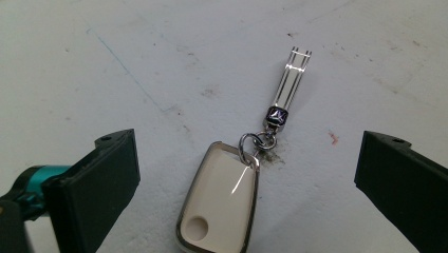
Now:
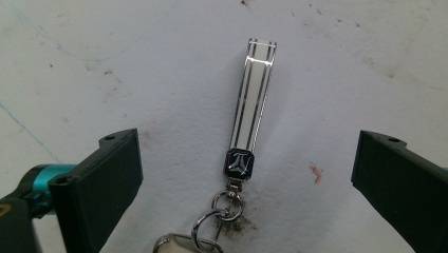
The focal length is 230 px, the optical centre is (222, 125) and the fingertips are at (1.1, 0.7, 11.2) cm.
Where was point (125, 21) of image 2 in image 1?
[208, 30]
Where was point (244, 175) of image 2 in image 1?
[280, 123]
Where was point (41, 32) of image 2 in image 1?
[152, 27]
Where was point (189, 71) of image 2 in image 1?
[247, 63]
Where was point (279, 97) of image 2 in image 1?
[309, 89]
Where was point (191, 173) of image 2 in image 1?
[239, 119]
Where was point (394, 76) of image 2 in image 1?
[398, 92]
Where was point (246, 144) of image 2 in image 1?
[283, 106]
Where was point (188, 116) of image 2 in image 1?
[242, 87]
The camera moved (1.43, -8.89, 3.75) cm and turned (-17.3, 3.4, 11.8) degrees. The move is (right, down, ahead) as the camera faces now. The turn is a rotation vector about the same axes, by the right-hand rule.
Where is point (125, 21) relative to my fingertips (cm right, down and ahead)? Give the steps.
Same point in image 1: (208, 30)
Lens distortion: small
Corrected for the turn = (208, 30) rotated by (17.3, -3.4, -11.8) degrees = (159, -59)
Parallax in y = -59 - 21 = -80 px
Pixels from centre = -59 - 125 = -184 px
Depth = (focal length * move down - pixels from centre * move ahead) / parallax = (230 * (-8.89) - (-184) * 3.75) / (-80) = (-2044.7 - (-690)) / (-80) = -1354.7 / (-80) = 16.9 cm
Right of the camera: about -7.3 cm
Down from the camera: about -7.8 cm
From the fingertips = (right, down, depth) - fingertips = (-7.3, -7.8, 16.9) - (1.1, 0.7, 11.2) = (-8.4, -8.5, 5.7) cm
Is that point where the fingertips would close? no
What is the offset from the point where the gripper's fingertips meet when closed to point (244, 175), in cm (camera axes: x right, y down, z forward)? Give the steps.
Same point in image 1: (280, 123)
Lens distortion: small
Corrected for the turn = (280, 123) rotated by (17.3, -3.4, -11.8) degrees = (259, 41)
Parallax in y = 41 - 175 = -134 px
Pixels from centre = 41 - 125 = -84 px
Depth = (focal length * move down - pixels from centre * move ahead) / parallax = (230 * (-8.89) - (-84) * 3.75) / (-134) = (-2044.7 - (-315)) / (-134) = -1729.7 / (-134) = 12.9 cm
Right of the camera = (x - centre x) * depth / focal length = (244 - 222) * 12.9 / 230 = 1.2 cm
Down from the camera = (y - centre y) * depth / focal length = (175 - 125) * 12.9 / 230 = 2.8 cm
From the fingertips = (right, down, depth) - fingertips = (1.2, 2.8, 12.9) - (1.1, 0.7, 11.2) = (0.1, 2.1, 1.7) cm
Is that point where the fingertips would close? no
